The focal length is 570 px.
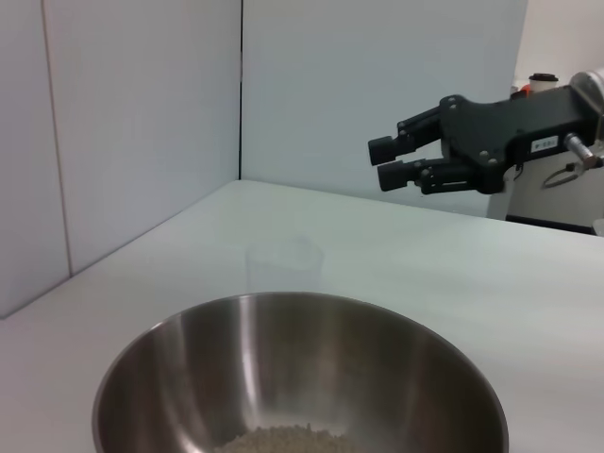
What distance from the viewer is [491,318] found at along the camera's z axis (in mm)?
579

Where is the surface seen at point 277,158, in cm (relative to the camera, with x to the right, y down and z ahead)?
(-2.8, -11.6, 93.5)

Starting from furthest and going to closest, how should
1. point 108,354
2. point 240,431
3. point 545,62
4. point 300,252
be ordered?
point 545,62
point 300,252
point 108,354
point 240,431

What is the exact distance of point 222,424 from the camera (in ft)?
1.300

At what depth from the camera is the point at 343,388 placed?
0.413 metres

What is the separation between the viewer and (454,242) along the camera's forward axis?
2.481ft

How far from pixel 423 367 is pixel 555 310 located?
0.284 metres

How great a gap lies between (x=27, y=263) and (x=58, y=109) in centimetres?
15.0

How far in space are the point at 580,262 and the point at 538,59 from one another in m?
1.844

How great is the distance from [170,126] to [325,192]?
290 mm

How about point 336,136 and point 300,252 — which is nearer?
point 300,252

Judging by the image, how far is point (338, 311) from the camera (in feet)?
1.383

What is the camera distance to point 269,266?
65.4 cm

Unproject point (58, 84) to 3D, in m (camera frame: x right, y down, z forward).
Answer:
(-0.223, -0.136, 0.545)

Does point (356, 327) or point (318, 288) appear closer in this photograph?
point (356, 327)

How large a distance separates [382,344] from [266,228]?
0.385 metres

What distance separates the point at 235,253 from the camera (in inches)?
27.24

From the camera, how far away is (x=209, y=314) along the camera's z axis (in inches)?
15.46

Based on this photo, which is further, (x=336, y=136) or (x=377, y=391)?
(x=336, y=136)

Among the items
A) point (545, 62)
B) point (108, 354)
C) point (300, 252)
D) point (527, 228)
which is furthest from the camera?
point (545, 62)

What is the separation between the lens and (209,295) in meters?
0.594

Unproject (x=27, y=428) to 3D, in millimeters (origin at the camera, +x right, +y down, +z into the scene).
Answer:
(-188, 141, 407)

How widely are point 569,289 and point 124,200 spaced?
1.696 ft
